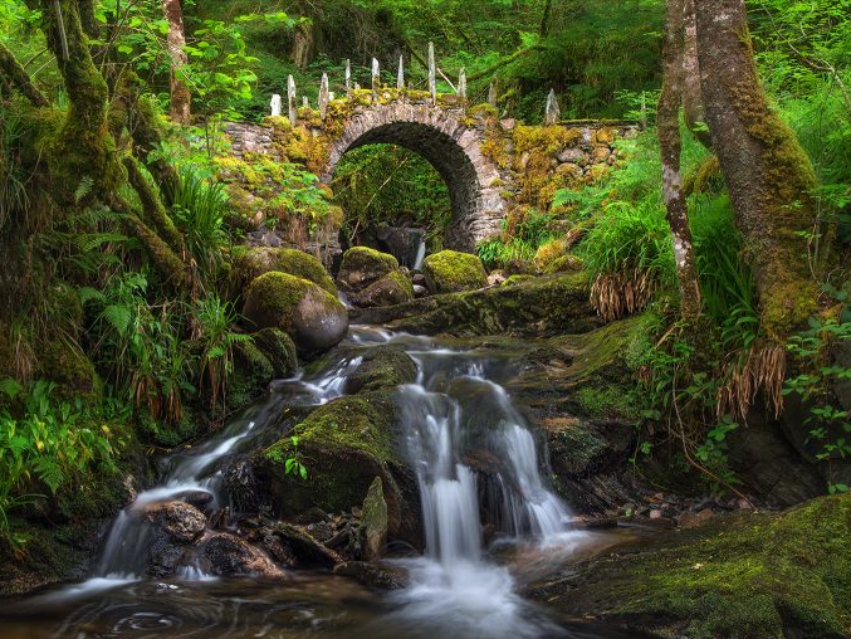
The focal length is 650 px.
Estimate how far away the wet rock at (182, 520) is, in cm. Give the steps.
Endpoints: (160, 503), (195, 541)
Physical size ≈ 34.3 cm
Apparent size = √((195 - 160)² + (541 - 503)²) = 52 px
Distance = focal length × physical size / apparent size = 650 × 34.3 / 52 = 428.7 cm
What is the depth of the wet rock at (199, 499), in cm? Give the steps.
Endpoints: (182, 494), (210, 508)
Physical size ≈ 22.8 cm
Apparent size = √((210 - 182)² + (508 - 494)²) = 31 px
Distance = focal length × physical size / apparent size = 650 × 22.8 / 31 = 478.1 cm
